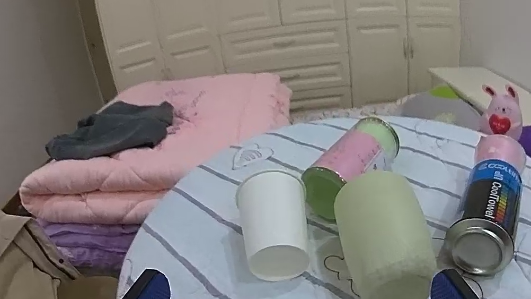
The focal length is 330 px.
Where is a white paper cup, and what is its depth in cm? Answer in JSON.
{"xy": [271, 197], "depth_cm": 28.8}
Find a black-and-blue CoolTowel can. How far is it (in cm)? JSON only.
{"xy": [480, 242], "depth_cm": 23.1}
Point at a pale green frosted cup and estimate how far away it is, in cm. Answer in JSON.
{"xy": [383, 228], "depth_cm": 23.4}
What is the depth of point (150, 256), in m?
0.320
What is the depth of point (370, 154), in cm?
34.3
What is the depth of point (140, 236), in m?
0.353
